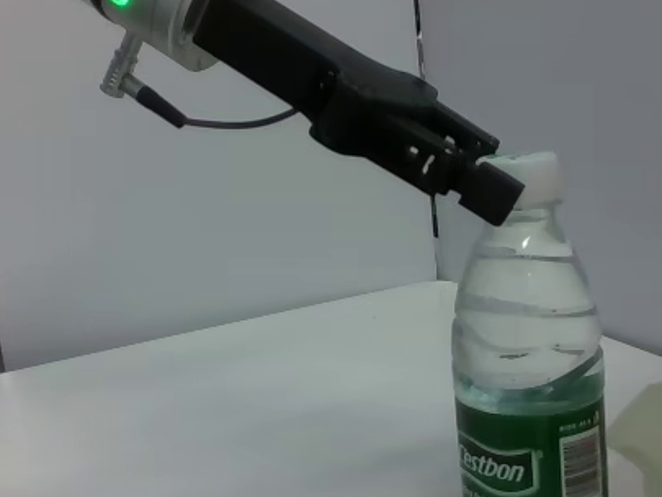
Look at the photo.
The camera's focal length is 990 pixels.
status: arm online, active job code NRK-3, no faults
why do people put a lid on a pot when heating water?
it keeps the heat in so the water boils faster.
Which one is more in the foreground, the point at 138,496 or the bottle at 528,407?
bottle
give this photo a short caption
robot gripper at a water bottle
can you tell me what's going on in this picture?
a black robot gripper is reaching down to the cap of a clear bottle with a green label, on a plain white surface.
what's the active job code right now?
NRK-3
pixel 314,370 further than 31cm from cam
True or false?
true
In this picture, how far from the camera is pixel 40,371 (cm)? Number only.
80.2
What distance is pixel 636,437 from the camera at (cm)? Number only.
44.0
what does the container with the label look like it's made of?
it looks like clear plastic.
